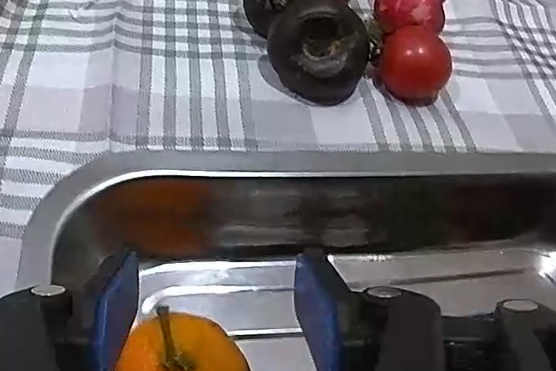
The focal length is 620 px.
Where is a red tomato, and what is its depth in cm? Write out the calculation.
Pixel: (417, 60)
Opposite edges: (406, 102), (425, 25)
Apparent size = sqrt((425 - 406)^2 + (102 - 25)^2) = 79 px
Real size ≈ 3.6 cm
Distance = focal length * real size / apparent size = 620 * 3.6 / 79 = 28.3 cm
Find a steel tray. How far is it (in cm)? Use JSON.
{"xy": [473, 230], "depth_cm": 24.1}
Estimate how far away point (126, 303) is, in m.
0.13
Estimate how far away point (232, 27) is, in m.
0.30
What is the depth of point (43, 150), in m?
0.23
